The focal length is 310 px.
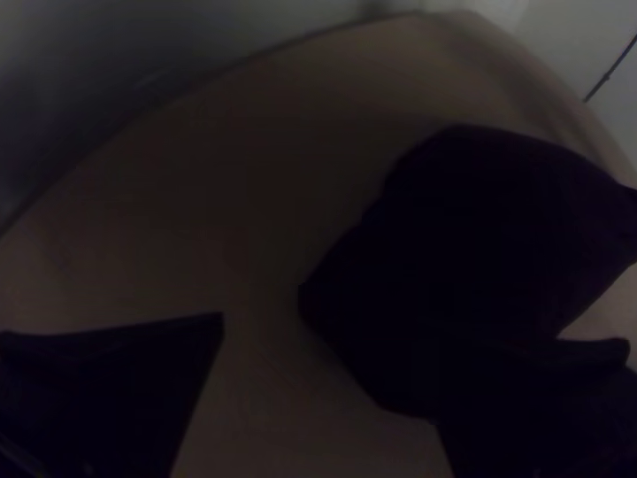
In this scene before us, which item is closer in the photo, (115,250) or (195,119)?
(115,250)

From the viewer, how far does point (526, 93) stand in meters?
0.380

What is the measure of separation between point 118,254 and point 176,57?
0.939 feet

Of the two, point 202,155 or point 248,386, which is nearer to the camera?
point 248,386

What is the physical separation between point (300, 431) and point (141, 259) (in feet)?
0.556

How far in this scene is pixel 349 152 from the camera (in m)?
0.266

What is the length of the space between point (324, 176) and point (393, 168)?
0.065 metres

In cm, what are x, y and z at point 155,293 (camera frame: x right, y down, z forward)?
(-11.8, 3.9, 19.6)

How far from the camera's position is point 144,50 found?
28.4 centimetres

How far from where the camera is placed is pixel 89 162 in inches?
9.04

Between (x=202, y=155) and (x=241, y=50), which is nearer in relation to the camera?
(x=202, y=155)

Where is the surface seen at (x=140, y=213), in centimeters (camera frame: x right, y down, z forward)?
(-14.5, -2.1, 21.8)

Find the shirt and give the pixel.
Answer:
(475, 240)

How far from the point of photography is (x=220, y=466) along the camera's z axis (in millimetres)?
156

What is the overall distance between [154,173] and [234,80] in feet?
0.451

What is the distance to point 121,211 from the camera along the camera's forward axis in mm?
216

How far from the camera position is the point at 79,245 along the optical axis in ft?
0.653

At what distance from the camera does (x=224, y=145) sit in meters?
0.252
